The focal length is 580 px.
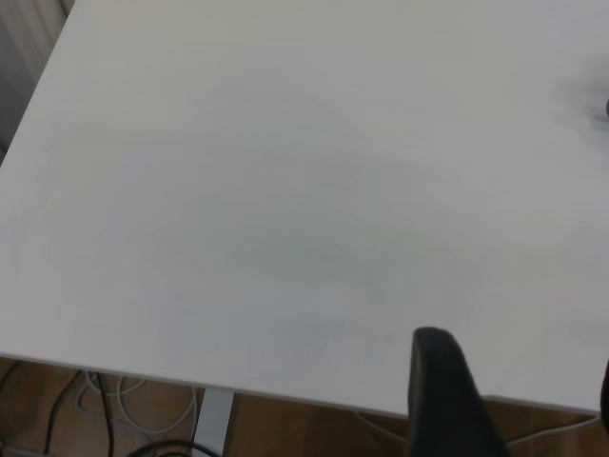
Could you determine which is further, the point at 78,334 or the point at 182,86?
the point at 182,86

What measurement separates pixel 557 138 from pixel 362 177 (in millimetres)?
194

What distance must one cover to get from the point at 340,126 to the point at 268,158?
0.078m

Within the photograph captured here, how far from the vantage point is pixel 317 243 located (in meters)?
0.511

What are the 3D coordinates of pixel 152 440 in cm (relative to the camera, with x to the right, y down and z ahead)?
(-35.6, 46.2, 132.3)

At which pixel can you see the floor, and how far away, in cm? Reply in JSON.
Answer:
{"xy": [82, 434], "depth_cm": 132.7}

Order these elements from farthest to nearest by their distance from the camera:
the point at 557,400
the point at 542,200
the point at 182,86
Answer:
the point at 182,86
the point at 542,200
the point at 557,400

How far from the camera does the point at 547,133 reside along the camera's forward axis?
567 millimetres

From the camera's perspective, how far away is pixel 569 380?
0.460 meters

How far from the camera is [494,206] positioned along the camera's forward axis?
530 mm

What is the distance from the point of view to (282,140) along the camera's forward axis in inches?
22.01

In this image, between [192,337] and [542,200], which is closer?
[192,337]

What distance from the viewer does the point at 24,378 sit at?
1389 millimetres

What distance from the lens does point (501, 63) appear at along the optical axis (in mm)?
606

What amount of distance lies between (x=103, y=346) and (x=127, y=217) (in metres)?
0.117

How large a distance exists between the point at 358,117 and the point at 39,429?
3.775 feet

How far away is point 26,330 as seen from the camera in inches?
18.55

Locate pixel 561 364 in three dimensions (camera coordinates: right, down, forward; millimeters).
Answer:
(199, 102, 466)
